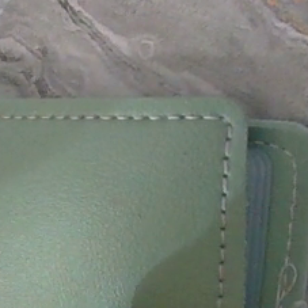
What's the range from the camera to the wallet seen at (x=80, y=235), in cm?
roughly 10.4 centimeters
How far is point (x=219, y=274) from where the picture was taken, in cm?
roughly 9.7 centimeters
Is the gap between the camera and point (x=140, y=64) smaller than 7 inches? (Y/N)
Y
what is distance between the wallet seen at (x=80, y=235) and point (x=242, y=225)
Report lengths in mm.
roughly 31 millimeters
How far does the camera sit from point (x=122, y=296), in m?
roughly 0.103 meters
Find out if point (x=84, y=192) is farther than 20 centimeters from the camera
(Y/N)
N
